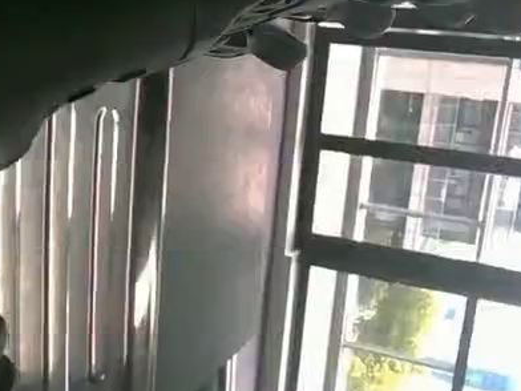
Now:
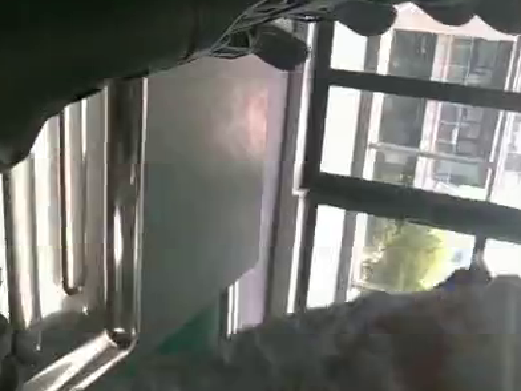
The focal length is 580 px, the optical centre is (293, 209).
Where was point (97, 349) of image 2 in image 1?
out of view
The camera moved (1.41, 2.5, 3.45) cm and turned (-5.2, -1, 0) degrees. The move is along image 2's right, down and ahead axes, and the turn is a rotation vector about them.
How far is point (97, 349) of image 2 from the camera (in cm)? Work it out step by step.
Same point in image 1: out of view, so can't triangulate
Depth ≈ 44.9 cm
